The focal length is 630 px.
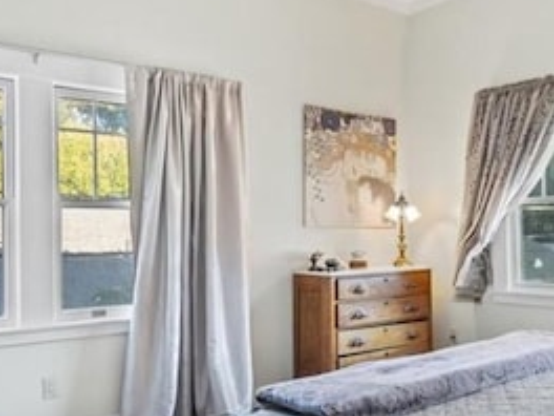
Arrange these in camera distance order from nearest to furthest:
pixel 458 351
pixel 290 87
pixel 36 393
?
1. pixel 458 351
2. pixel 36 393
3. pixel 290 87

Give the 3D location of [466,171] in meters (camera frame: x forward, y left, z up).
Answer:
(4.23, -1.33, 0.26)

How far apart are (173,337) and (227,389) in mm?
462

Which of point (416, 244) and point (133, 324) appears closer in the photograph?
point (133, 324)

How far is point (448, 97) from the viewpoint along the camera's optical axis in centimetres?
456

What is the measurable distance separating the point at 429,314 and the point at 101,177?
2.33m

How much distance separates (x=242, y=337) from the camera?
3944mm

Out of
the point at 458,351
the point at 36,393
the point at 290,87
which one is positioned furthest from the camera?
the point at 290,87

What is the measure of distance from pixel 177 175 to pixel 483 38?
2.30m

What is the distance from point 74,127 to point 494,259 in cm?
276

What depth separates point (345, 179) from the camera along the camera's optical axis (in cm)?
459

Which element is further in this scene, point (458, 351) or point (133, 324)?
point (133, 324)

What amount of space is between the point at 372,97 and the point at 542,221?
162 cm

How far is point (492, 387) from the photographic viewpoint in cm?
212

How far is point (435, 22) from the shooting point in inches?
186

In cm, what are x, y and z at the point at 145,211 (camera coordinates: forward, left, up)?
(376, 71, -3)

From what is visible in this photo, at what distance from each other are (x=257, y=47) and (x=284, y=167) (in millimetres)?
802

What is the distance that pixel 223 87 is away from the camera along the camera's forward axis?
407 centimetres

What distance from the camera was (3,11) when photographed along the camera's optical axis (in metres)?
3.58

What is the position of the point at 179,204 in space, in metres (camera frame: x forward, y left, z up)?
(3.80, 0.53, 0.01)

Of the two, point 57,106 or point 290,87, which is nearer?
point 57,106

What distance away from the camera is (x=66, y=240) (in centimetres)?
375

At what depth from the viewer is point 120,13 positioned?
3883mm
